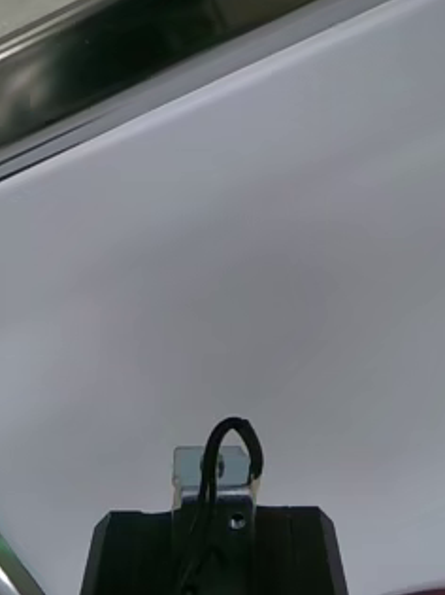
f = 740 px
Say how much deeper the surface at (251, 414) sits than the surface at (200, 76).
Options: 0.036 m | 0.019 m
0.036 m
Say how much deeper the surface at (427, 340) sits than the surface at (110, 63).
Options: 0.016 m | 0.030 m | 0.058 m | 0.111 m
0.058 m
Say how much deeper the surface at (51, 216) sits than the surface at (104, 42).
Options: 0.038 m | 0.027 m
0.038 m
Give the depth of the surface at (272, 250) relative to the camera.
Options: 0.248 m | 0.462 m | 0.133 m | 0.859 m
0.133 m
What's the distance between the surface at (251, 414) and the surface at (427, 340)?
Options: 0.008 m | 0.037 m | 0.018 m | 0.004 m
0.037 m
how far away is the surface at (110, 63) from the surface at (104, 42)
0.003 m
